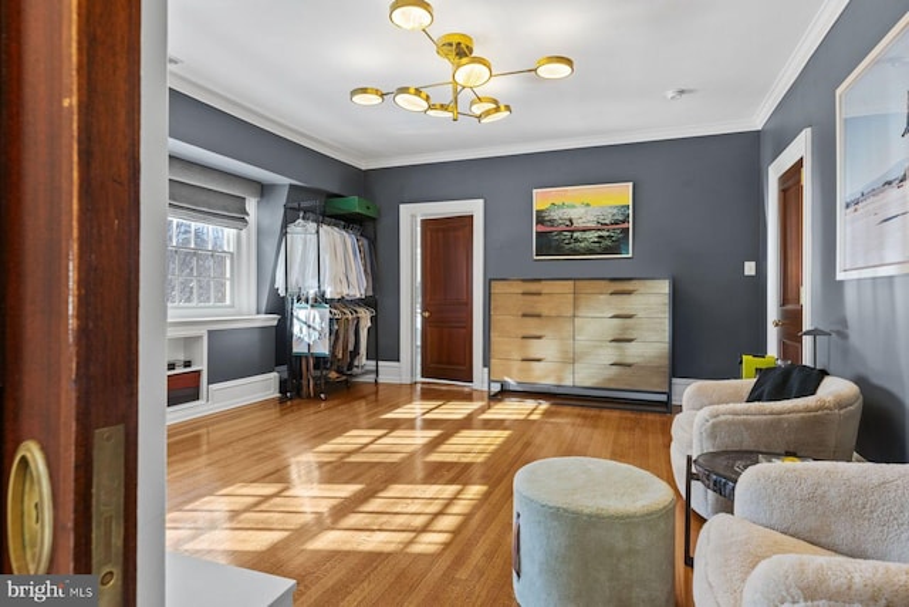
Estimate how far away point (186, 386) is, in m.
4.152
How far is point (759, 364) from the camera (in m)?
3.412
